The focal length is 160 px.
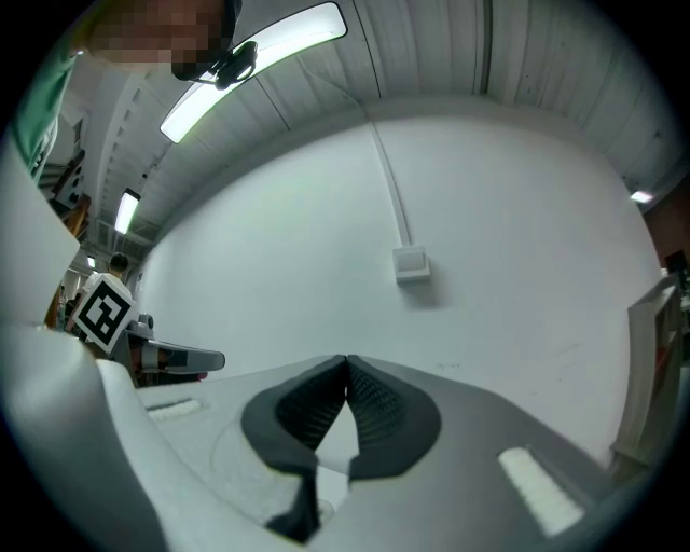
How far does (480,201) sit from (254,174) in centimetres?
119.1

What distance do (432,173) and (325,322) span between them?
63.2 cm

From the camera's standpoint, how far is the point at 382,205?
1.676ft

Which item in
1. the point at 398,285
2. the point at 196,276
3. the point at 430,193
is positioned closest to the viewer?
the point at 398,285

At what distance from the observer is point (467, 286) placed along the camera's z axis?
367 mm

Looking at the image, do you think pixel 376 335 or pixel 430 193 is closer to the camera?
pixel 376 335

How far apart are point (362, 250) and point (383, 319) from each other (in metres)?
0.209

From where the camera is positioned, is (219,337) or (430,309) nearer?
(430,309)

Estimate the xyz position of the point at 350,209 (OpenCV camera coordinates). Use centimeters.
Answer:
(1.7, -23.0, 54.3)

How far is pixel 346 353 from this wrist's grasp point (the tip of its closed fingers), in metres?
0.342

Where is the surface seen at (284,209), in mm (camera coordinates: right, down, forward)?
(-269, -286, 652)

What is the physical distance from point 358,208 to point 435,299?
0.377m

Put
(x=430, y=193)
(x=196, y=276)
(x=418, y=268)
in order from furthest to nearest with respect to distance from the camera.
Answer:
(x=196, y=276) → (x=430, y=193) → (x=418, y=268)

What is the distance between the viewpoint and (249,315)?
54.7 cm

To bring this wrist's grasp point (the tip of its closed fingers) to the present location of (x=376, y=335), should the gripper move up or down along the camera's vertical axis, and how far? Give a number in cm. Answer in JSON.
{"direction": "down", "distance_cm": 10.3}

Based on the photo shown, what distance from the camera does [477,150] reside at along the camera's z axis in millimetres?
465

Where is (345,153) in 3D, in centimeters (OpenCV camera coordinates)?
(-0.3, -56.9, 65.5)

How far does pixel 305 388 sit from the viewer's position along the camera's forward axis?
0.069 meters

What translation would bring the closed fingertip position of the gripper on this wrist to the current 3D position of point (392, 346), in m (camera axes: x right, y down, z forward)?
(0.125, 0.126, 0.276)

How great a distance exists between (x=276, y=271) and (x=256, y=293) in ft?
0.396

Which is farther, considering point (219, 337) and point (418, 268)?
point (219, 337)

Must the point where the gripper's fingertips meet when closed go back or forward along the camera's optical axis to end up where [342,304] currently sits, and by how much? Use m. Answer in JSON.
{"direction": "forward", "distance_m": 0.348}

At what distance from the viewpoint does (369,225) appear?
0.503 meters

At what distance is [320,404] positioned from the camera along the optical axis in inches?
3.04

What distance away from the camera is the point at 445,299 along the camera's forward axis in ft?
1.234

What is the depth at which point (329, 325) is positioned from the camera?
0.448 m

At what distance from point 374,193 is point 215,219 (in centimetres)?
101.7
